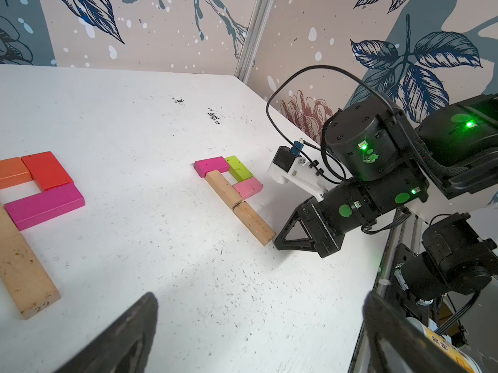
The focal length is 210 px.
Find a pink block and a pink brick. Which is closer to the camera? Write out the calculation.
Pink block: at (43, 206), depth ~ 23.4 cm
Pink brick: at (251, 185), depth ~ 39.8 cm
Comparison: 23.4 < 39.8
Answer: pink block
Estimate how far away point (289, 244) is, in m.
0.32
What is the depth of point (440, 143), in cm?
21.6
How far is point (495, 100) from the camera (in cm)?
21.1
